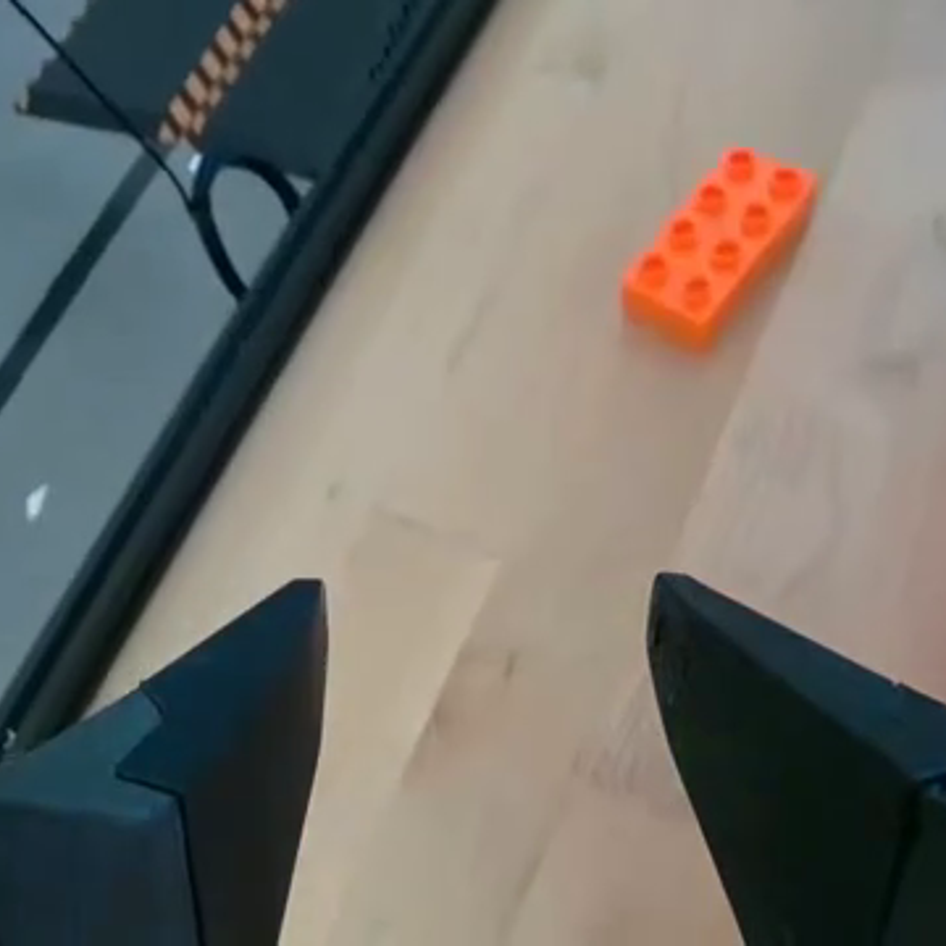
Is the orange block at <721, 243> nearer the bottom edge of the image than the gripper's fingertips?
no
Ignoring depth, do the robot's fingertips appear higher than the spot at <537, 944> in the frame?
yes
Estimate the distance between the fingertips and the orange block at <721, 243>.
approximately 211mm
